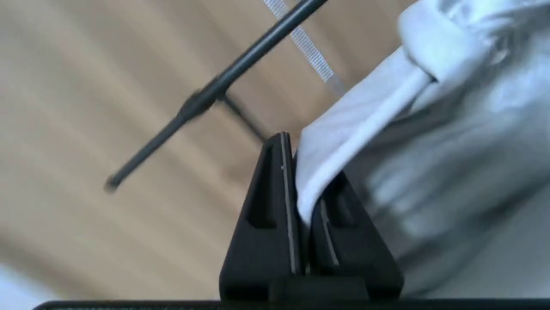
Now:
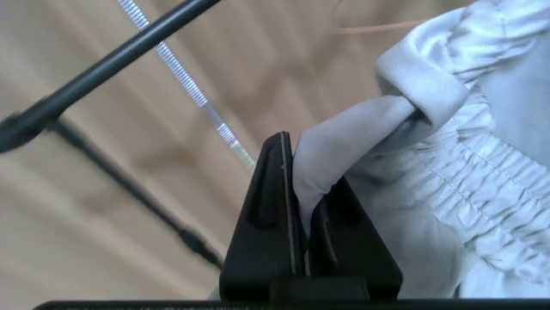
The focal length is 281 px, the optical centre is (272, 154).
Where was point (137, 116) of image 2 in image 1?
[270, 93]
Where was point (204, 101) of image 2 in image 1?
[331, 73]
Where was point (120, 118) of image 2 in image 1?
[257, 96]
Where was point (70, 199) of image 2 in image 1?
[219, 167]
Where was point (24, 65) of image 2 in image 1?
[191, 56]
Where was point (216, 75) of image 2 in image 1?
[343, 47]
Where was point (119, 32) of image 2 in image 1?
[258, 18]
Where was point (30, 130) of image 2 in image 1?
[207, 102]
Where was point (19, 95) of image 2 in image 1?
[187, 81]
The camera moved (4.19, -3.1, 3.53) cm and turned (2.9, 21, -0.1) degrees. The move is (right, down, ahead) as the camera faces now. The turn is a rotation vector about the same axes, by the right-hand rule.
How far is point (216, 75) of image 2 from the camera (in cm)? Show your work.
In image 1: (343, 47)
Lens distortion: small
Without the rotation = (343, 47) rotated by (-2.9, -21, 0.1) degrees = (238, 65)
Disparity in x = 238 - 216 = 22 px
Pixels from centre = 238 - 272 = -34 px
Depth = (focal length × move right - pixels from centre × move ahead) / disparity = (281 × 4.19 - (-34) × 3.53) / 22 = (1177.39 - (-120.02)) / 22 = 1297.41 / 22 = 59.0 cm
